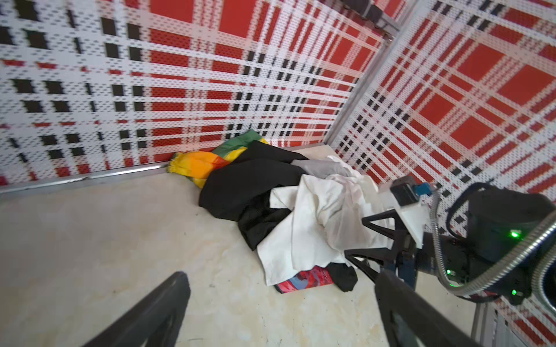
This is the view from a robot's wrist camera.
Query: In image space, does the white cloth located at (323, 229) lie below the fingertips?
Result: No
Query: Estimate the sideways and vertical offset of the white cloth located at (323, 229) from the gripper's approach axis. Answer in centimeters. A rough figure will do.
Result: Right: 10 centimeters, then down: 21 centimeters
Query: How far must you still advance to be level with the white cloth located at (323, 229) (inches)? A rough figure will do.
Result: Approximately 11 inches
